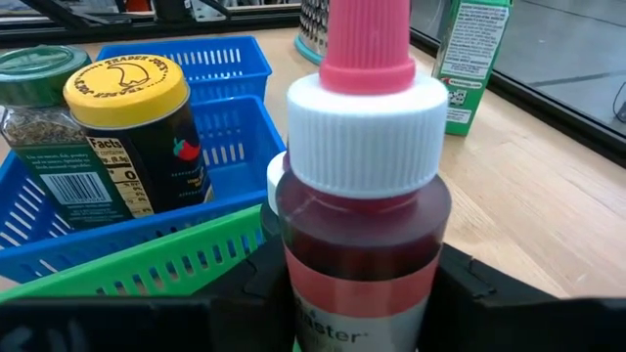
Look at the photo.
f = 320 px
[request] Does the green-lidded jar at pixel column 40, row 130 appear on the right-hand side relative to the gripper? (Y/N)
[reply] N.
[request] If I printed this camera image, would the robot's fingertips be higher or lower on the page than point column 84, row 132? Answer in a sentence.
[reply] In the camera image, the robot's fingertips appear lower than point column 84, row 132.
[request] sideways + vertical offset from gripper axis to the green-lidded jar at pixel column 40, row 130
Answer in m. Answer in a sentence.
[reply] The alignment correction needed for the green-lidded jar at pixel column 40, row 130 in the gripper's frame is 0.144 metres to the left and 0.025 metres up.
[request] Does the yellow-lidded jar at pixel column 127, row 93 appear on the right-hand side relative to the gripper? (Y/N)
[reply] N.
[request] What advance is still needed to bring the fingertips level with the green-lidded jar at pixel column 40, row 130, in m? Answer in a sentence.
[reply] The green-lidded jar at pixel column 40, row 130 lies ahead of the gripper tips, along the gripper axis, by 0.055 metres.
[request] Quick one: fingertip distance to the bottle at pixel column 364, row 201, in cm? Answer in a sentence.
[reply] The bottle at pixel column 364, row 201 is located 5.5 centimetres from the end effector's fingertips.
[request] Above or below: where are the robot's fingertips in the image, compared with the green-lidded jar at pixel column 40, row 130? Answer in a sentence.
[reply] In the image, the robot's fingertips are below the green-lidded jar at pixel column 40, row 130.
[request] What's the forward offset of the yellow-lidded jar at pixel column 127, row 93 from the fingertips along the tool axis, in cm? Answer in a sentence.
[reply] The yellow-lidded jar at pixel column 127, row 93 lies ahead of the gripper tips, along the gripper axis, by 3.7 centimetres.
